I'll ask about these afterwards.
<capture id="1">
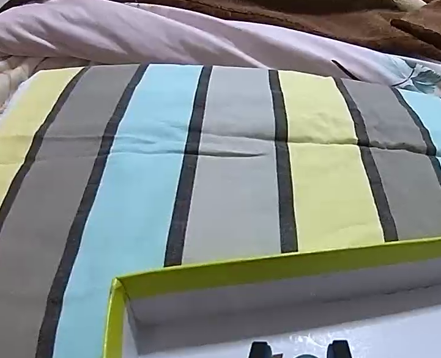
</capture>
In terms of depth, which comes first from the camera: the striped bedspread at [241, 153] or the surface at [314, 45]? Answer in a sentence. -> The striped bedspread at [241, 153] is nearer.
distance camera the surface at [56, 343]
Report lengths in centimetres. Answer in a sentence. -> It's roughly 12.8 cm from the lens.
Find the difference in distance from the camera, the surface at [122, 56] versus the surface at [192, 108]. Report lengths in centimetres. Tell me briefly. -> Estimated 19.5 cm.
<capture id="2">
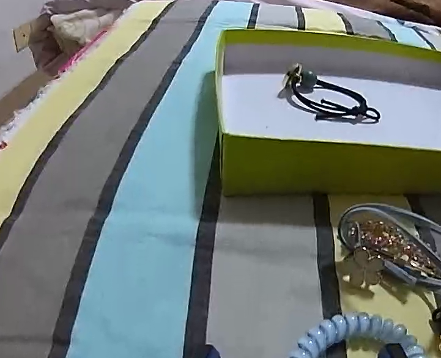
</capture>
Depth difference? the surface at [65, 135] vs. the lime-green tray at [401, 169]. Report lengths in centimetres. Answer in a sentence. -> The surface at [65, 135] is farther by 5.4 cm.
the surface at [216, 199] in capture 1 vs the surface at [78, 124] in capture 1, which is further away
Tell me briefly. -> The surface at [78, 124] in capture 1, by depth.
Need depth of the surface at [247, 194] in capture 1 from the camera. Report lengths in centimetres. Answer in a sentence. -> I'd estimate 18.9 cm.
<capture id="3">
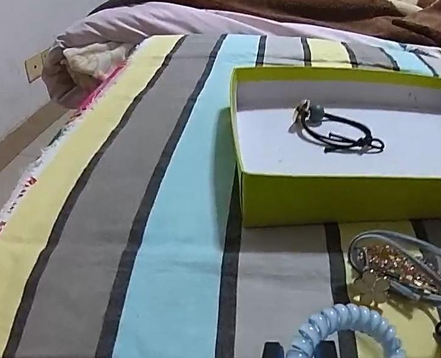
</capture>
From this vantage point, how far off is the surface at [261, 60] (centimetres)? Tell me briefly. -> Close to 39.6 cm.
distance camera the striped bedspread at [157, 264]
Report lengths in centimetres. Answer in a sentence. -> It's about 17.8 cm away.
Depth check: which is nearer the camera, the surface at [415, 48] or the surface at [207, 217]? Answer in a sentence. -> The surface at [207, 217] is closer.
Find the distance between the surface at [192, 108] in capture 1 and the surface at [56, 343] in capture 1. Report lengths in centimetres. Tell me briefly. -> Around 16.4 cm.
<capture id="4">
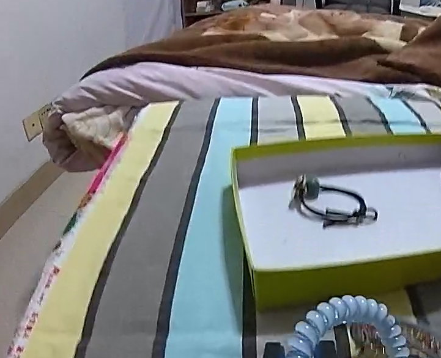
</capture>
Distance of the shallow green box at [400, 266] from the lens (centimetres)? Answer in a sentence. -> The depth is 19.4 cm.
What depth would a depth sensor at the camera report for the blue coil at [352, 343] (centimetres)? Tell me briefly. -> Estimated at 18.1 cm.
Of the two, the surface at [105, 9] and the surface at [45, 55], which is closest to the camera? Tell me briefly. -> The surface at [45, 55].
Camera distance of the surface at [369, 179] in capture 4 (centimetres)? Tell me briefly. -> Estimated at 31.1 cm.
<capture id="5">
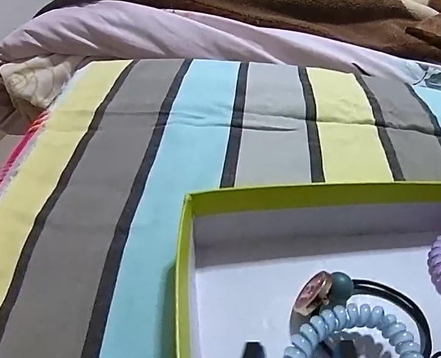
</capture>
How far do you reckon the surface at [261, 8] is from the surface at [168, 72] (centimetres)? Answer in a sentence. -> It's about 36.9 cm.
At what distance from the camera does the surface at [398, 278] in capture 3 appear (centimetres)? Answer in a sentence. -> The surface at [398, 278] in capture 3 sits about 15.2 cm away.
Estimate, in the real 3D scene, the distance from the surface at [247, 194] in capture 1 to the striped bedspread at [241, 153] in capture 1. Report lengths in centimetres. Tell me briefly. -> Around 3.0 cm.
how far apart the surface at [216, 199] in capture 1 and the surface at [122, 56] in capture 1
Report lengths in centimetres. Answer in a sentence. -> I'd say 32.3 cm.
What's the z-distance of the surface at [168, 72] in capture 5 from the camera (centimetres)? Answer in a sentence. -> It's about 31.5 cm away.
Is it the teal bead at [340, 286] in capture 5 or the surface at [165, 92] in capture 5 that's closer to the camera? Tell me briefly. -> the teal bead at [340, 286] in capture 5
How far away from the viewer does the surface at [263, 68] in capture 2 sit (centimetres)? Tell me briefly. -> Approximately 28.1 cm.
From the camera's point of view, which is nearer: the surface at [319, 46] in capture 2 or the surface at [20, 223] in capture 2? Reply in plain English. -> The surface at [20, 223] in capture 2, by the look of it.
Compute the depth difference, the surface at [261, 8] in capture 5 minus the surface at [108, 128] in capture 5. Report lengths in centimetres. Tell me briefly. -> 35.0 cm farther.
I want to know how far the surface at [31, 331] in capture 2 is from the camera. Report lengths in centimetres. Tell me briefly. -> Roughly 12.5 cm from the viewpoint.
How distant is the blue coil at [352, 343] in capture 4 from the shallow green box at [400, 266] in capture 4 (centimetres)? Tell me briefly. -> Roughly 5.3 cm.
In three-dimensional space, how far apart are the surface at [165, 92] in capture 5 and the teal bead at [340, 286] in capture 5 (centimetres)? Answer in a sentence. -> The distance is about 20.5 cm.
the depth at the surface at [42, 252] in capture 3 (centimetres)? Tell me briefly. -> 18.9 cm, roughly.
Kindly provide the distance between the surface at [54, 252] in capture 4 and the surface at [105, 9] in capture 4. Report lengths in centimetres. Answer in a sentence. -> They're about 174.0 cm apart.
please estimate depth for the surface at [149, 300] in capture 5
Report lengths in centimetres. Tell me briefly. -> Roughly 15.3 cm.
